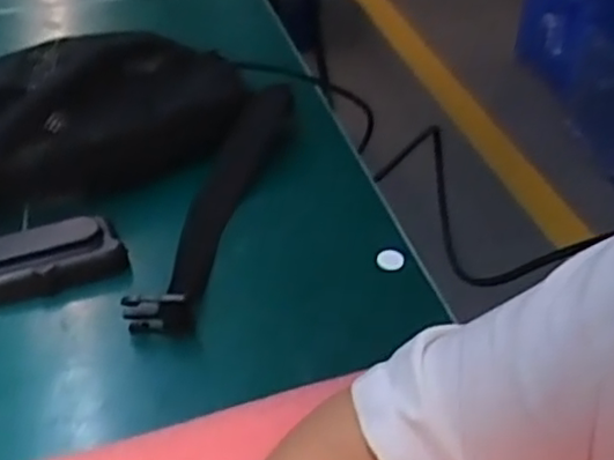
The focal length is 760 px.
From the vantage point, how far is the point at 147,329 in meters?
0.466

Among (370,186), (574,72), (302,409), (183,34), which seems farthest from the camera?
(574,72)

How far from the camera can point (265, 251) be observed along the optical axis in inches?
20.55

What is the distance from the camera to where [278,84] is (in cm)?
59.9

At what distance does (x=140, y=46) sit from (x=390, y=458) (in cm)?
38.1

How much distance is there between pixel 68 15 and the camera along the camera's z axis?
31.11 inches

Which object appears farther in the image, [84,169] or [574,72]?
[574,72]

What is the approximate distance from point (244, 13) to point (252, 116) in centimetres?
28.9

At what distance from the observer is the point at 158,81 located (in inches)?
22.54

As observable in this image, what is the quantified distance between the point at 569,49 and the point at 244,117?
118.7cm

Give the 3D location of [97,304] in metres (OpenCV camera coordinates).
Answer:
(-0.138, 0.049, 0.492)

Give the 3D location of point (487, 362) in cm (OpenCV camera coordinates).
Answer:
(7.1, 5.2, 30.2)

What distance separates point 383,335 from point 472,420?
19.8 cm

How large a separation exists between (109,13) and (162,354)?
1.552 feet

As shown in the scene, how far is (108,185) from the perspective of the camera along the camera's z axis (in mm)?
554

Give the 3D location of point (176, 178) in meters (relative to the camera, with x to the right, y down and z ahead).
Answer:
(-0.100, -0.039, 0.574)

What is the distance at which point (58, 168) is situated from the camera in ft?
1.769

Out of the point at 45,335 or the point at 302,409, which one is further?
the point at 45,335

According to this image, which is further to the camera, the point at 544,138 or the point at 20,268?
the point at 544,138

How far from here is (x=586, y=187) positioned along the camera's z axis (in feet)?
5.343

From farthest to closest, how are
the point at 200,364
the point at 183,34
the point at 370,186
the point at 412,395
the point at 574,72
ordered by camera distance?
the point at 574,72
the point at 183,34
the point at 370,186
the point at 200,364
the point at 412,395

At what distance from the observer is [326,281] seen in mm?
519

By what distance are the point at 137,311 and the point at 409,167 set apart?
242mm
